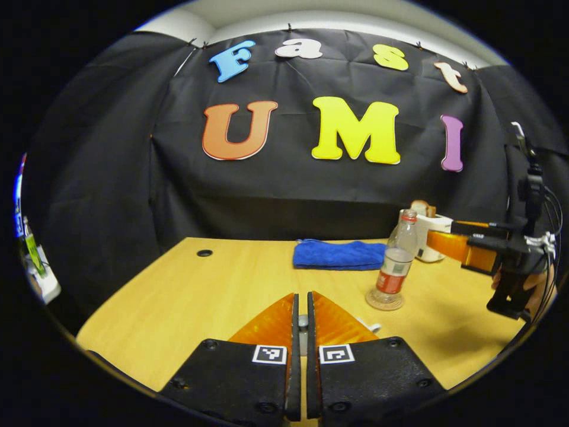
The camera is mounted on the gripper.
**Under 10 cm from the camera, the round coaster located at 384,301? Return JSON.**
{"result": false}

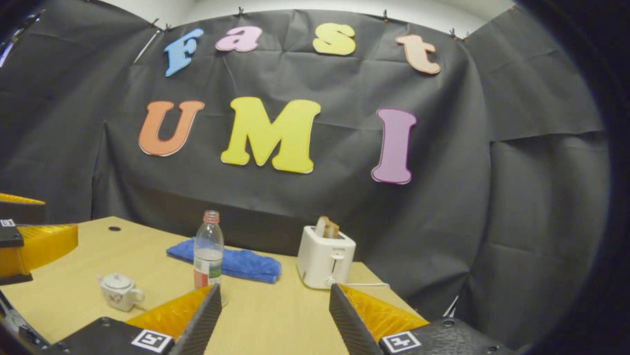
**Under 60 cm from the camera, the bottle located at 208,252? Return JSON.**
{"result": true}

